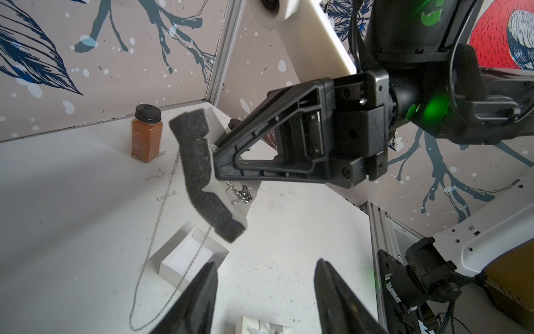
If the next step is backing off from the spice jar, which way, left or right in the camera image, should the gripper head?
right
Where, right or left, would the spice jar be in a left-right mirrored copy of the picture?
right
